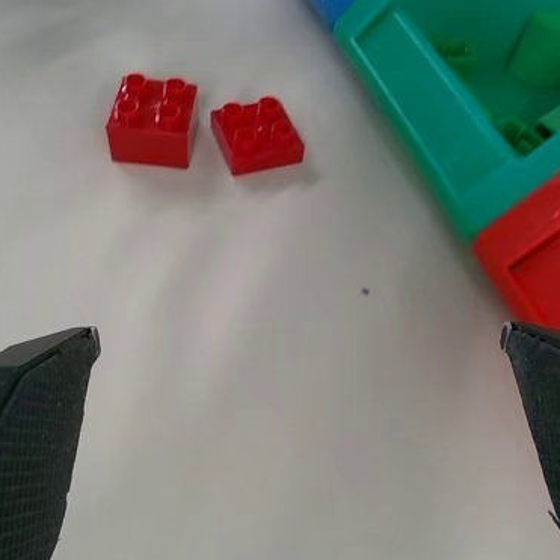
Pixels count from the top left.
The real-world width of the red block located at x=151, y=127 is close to 0.033 m.
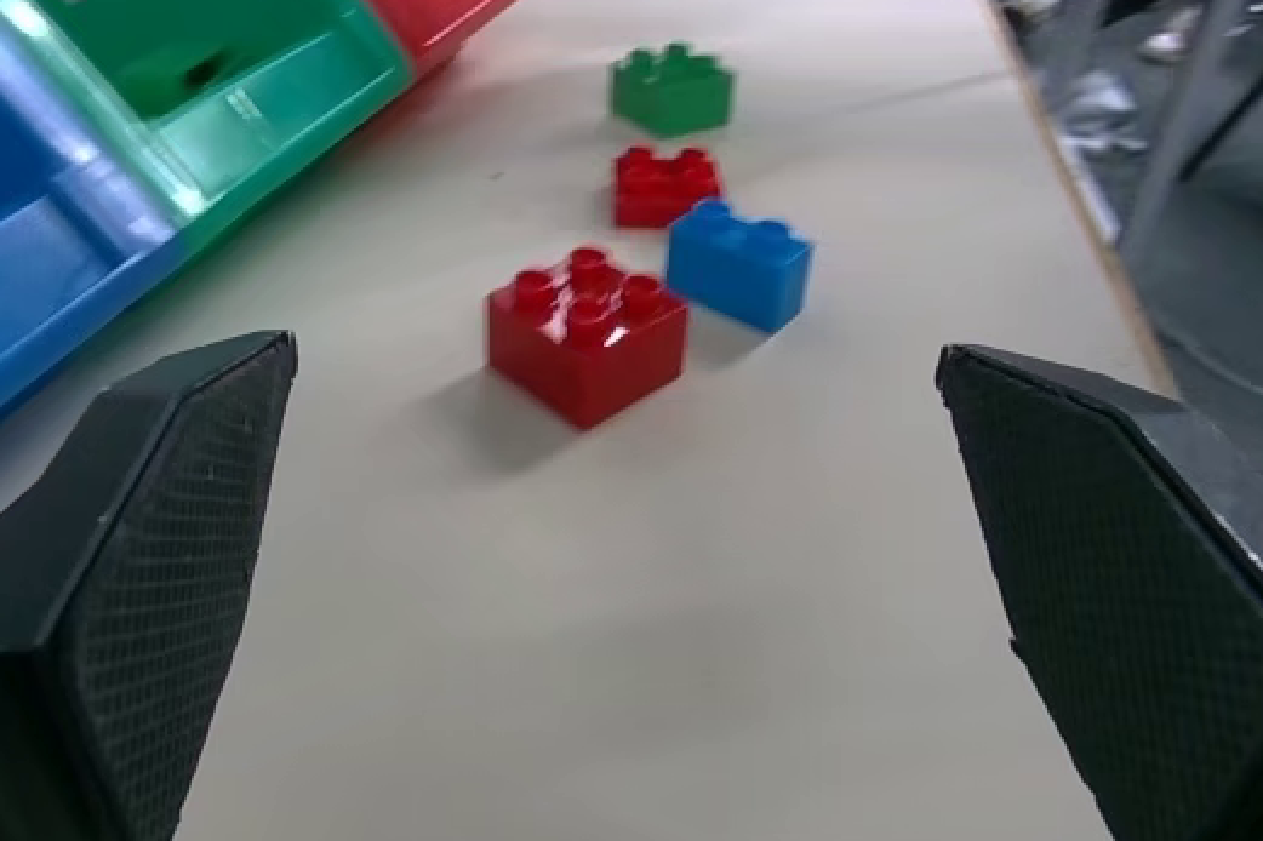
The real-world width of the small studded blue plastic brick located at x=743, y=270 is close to 0.024 m.
